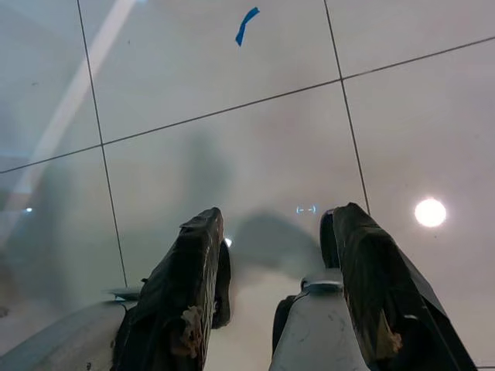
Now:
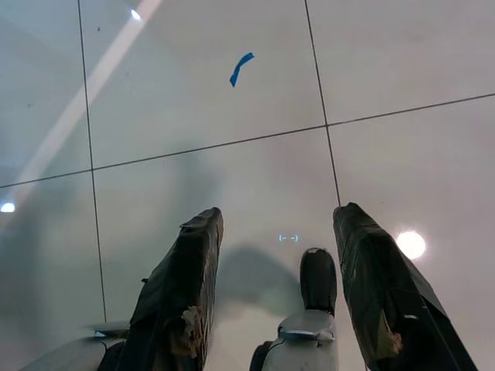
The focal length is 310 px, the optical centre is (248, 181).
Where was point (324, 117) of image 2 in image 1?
[338, 70]
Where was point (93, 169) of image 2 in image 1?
[102, 144]
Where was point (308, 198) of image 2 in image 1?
[325, 158]
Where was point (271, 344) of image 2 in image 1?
[294, 297]
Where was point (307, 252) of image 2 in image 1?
[326, 213]
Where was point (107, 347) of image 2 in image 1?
[127, 309]
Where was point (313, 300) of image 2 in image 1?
[334, 261]
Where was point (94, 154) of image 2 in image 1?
[103, 129]
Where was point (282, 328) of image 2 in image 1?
[306, 283]
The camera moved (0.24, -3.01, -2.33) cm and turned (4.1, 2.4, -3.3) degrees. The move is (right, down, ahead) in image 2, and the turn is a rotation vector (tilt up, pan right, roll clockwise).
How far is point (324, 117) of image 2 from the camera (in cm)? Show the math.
Same point in image 1: (338, 70)
Lens distortion: small
Without the rotation = (338, 70) rotated by (-4.1, -2.4, 3.3) degrees = (328, 100)
Shift in y = 100 - 117 = -17 px
Pixels from centre = 100 - 181 = -81 px
Depth = (focal length * move down - pixels from centre * move ahead) / shift = (310 * (-3.01) - (-81) * (-2.33)) / (-17) = (-933.1 - 188.73) / (-17) = -1121.83 / (-17) = 66.0 cm
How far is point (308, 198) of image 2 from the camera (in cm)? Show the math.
Same point in image 1: (325, 158)
Lens distortion: small
Without the rotation = (325, 158) rotated by (-4.1, -2.4, 3.3) degrees = (312, 184)
Shift in y = 184 - 198 = -14 px
Pixels from centre = 184 - 181 = 3 px
Depth = (focal length * move down - pixels from centre * move ahead) / shift = (310 * (-3.01) - 3 * (-2.33)) / (-14) = (-933.1 - (-6.99)) / (-14) = -926.11 / (-14) = 66.2 cm
